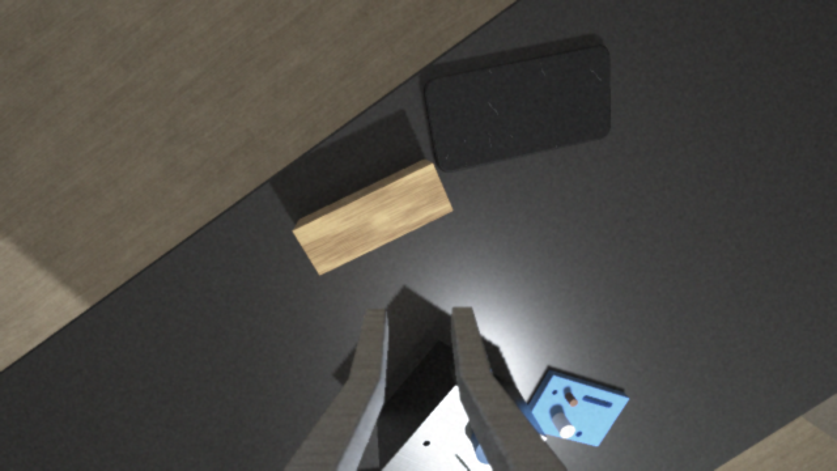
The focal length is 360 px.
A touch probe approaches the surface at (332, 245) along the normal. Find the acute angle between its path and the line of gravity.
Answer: 0 deg
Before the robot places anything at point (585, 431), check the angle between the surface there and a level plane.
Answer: 3 deg
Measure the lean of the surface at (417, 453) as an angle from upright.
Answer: 90 deg
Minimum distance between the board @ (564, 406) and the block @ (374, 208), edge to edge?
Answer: 21 centimetres
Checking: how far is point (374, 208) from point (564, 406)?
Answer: 29 centimetres
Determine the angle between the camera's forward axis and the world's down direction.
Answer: 20 deg
